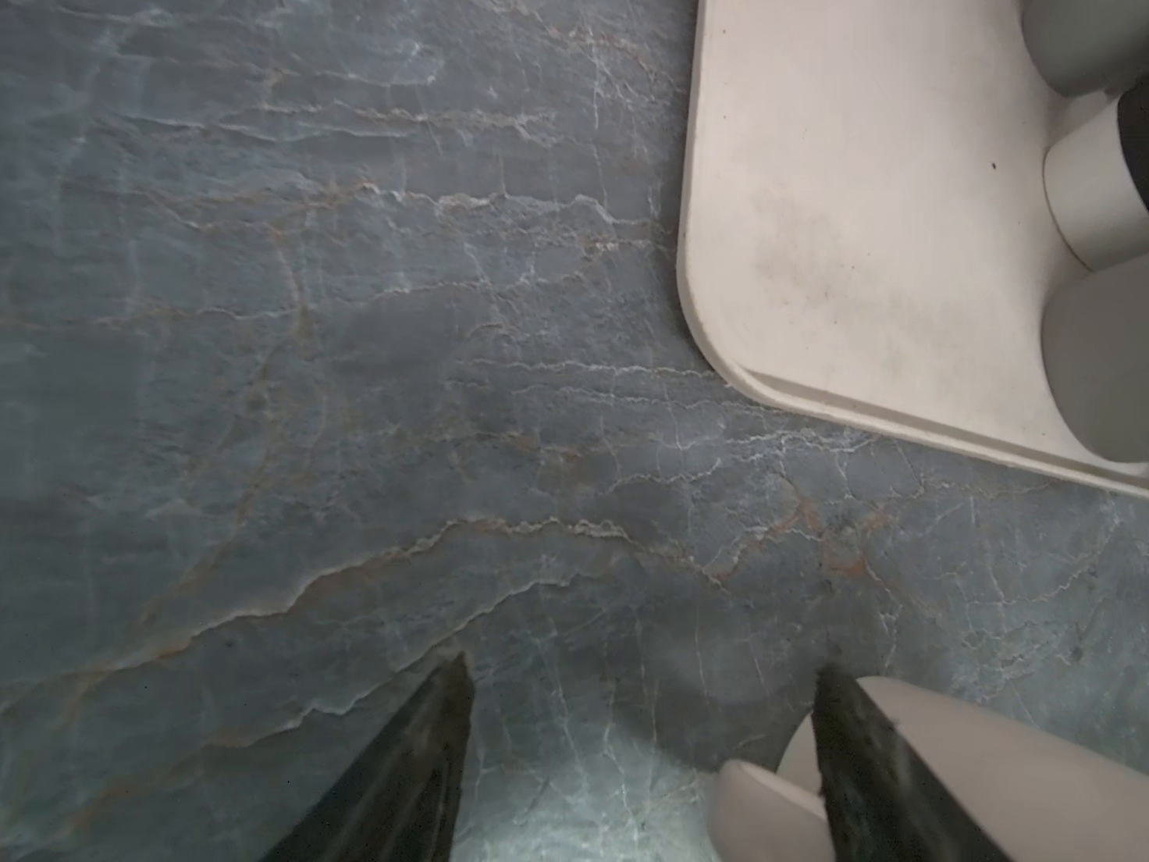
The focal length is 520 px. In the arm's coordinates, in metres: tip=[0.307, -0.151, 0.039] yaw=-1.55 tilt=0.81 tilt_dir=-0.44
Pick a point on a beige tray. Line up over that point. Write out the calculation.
Beige tray: at (871, 261)
Where the gripper would land: (578, 652)
Gap right in the picture ≈ 0.104 m
Gap up in the picture ≈ 0.113 m
Picture right, in the arm's axes = (cos(yaw), sin(yaw)) = (cos(-1.55), sin(-1.55)) = (0.021, -1.000)
Picture up, in the arm's axes = (-sin(yaw), cos(yaw)) = (1.000, 0.021)
Move = gap right × picture right + gap up × picture up = 0.104 × (0.021, -1.000) + 0.113 × (1.000, 0.021) = (0.115, -0.102) m
Goal = tip + move = (0.307, -0.151) + (0.115, -0.102) = (0.422, -0.253) m
Length of the move = √(0.115² + (-0.102)²) = 0.154 m
Lined up already (within 0.02 m)? 0.154 ≥ 0.02, so no
